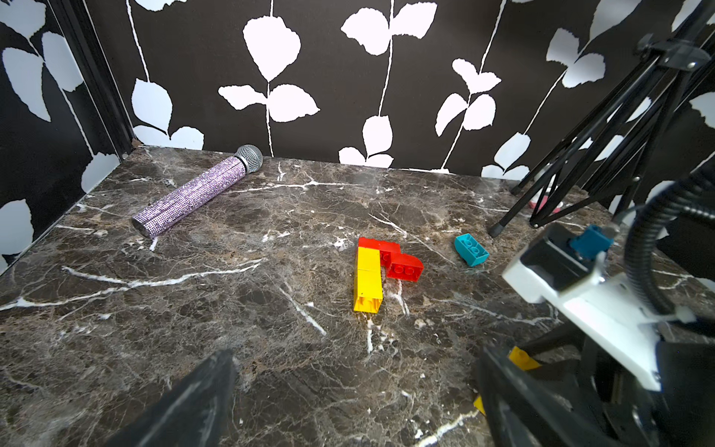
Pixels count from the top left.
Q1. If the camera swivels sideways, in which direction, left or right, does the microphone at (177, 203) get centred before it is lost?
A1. left

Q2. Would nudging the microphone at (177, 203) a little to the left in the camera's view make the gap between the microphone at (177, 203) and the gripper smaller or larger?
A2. larger

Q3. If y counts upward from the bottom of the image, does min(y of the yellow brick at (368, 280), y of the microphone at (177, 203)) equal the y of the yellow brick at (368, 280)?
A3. yes

